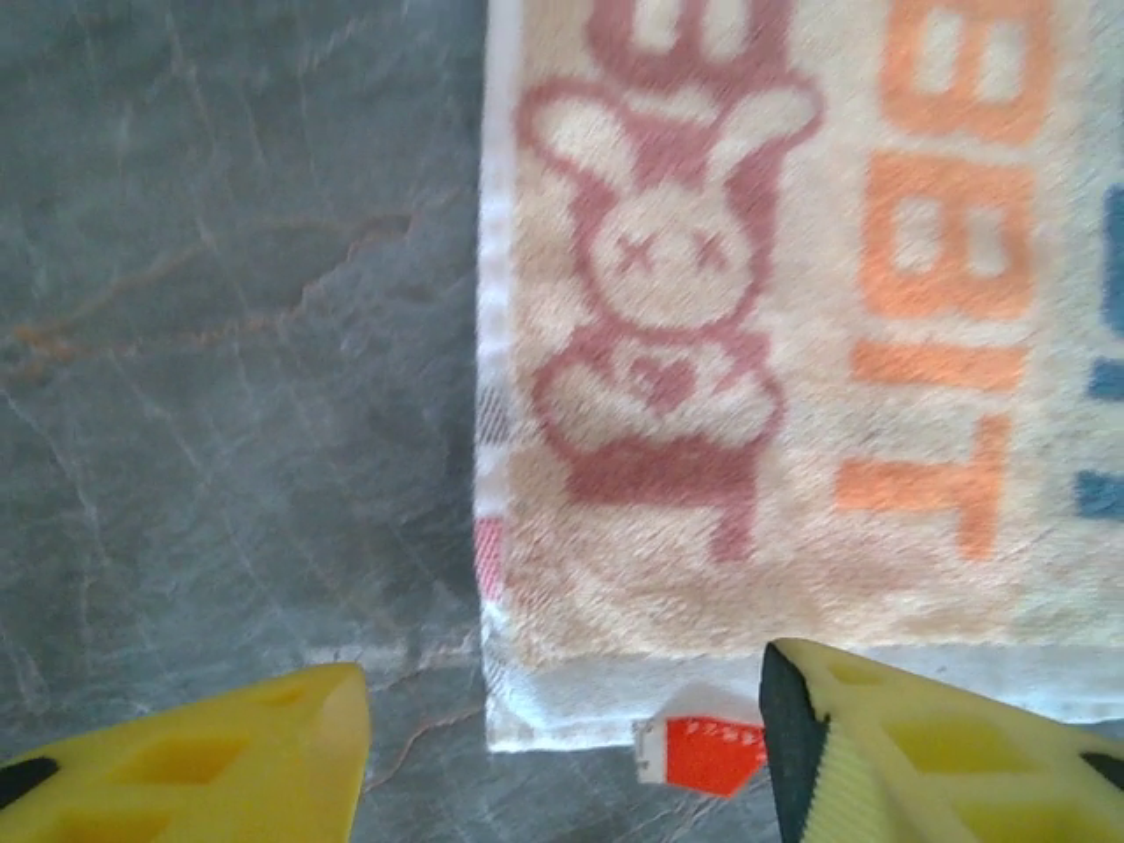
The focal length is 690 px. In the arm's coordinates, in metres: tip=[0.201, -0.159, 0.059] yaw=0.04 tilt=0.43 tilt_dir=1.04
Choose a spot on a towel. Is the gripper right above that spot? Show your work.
Towel: at (801, 315)
Where the gripper would land: (512, 583)
Offset right in the image ≈ 0.062 m
Offset up in the image ≈ 0.051 m
Image right, in the arm's axes = (cos(yaw), sin(yaw)) = (cos(0.04), sin(0.04)) = (0.999, 0.040)
Image up, in the arm's axes = (-sin(yaw), cos(yaw)) = (-0.040, 0.999)
Move = offset right × image right + offset up × image up = 0.062 × (0.999, 0.040) + 0.051 × (-0.040, 0.999) = (0.060, 0.053) m
Target = tip + move = (0.201, -0.159) + (0.060, 0.053) = (0.261, -0.106) m
Distance to move = √(0.060² + 0.053²) = 0.080 m
Lined up (within 0.02 m)? 0.080 ≥ 0.02, so no
